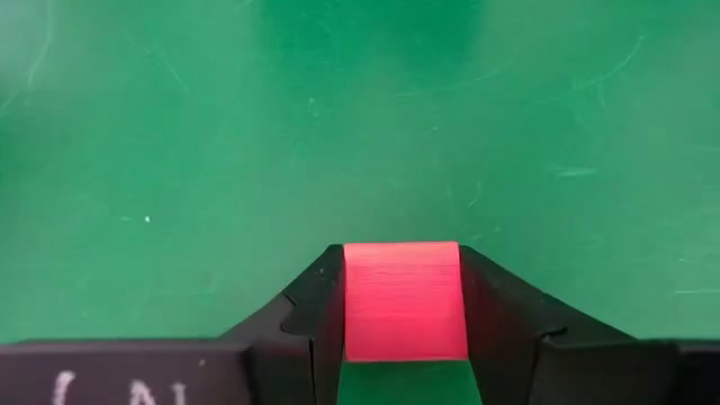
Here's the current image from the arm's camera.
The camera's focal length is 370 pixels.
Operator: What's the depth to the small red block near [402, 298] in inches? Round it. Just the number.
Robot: 4
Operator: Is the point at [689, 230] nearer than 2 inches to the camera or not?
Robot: No.
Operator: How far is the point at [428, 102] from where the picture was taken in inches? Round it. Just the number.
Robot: 5
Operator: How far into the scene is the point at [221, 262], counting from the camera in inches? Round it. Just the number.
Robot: 4
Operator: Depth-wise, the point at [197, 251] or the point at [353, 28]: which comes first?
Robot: point at [197, 251]
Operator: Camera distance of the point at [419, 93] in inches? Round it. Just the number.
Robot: 5
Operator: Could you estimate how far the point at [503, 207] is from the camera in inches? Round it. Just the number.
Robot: 4
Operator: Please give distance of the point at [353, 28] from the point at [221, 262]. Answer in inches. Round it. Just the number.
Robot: 3
